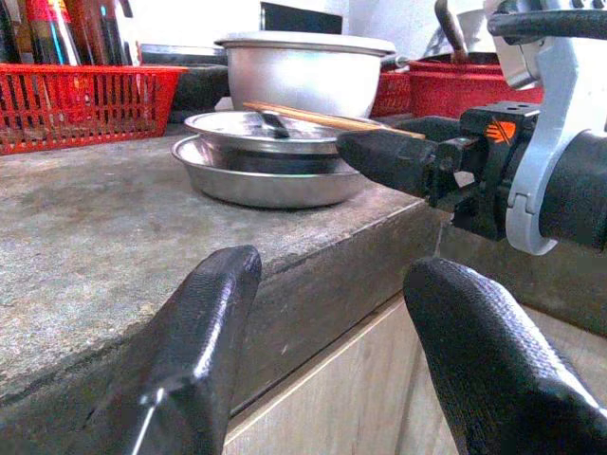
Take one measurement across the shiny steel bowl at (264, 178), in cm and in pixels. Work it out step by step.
Physical size: about 12.6 cm
Opposite edges: (184, 165), (355, 193)
Apparent size = sqrt((355 - 184)^2 + (193 - 165)^2) = 173 px
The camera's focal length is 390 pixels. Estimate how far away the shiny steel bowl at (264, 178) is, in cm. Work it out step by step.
Depth = focal length * physical size / apparent size = 390 * 12.6 / 173 = 28.4 cm
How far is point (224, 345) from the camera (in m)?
0.07
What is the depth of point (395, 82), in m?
0.73
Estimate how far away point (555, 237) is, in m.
0.16
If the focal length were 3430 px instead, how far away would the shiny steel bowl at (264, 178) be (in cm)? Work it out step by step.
Depth = focal length * physical size / apparent size = 3430 * 12.6 / 173 = 249.8 cm
